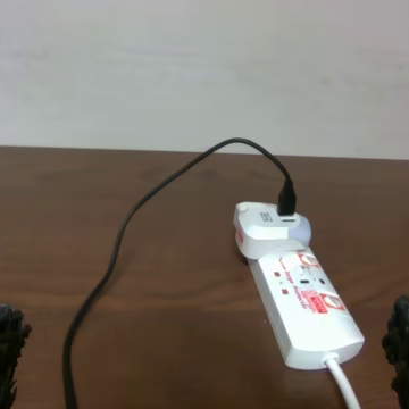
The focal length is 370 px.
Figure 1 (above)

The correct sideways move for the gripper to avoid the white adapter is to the left.
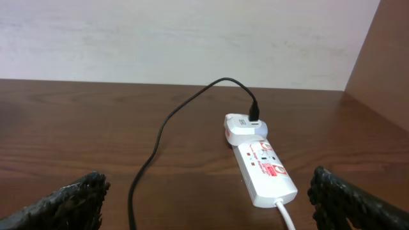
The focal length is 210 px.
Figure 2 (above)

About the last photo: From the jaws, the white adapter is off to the right as seen in the photo.
